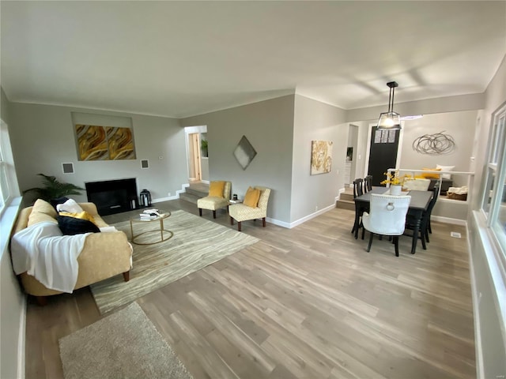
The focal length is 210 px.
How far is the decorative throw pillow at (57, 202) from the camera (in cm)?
416.8
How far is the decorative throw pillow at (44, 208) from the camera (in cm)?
293.2
